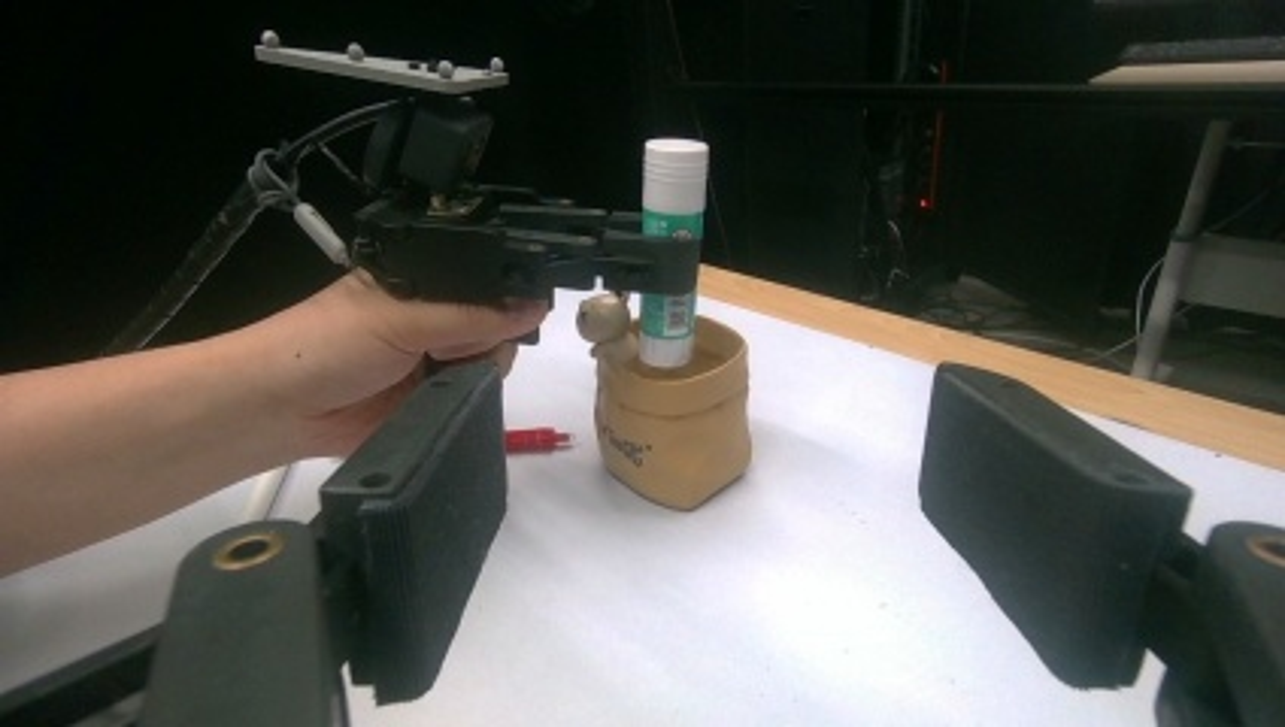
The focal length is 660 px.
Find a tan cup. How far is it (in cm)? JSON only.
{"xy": [677, 416], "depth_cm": 30.7}
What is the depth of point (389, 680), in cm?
7.1
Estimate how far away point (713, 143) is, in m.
1.55
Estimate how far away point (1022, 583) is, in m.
0.08
